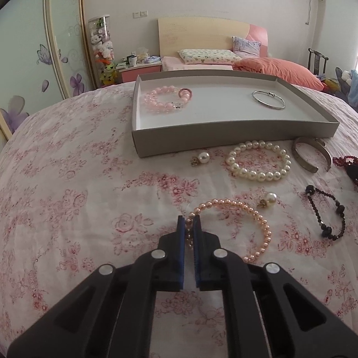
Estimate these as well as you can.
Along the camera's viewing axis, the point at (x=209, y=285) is 6.1 cm out.
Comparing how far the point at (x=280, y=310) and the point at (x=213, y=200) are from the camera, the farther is the point at (x=213, y=200).
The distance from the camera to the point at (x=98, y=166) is 17.3 cm.
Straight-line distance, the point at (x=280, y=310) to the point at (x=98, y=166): 19.3 cm.
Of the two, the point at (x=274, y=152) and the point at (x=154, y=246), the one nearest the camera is the point at (x=154, y=246).
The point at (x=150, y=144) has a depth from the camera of 16.4 cm.
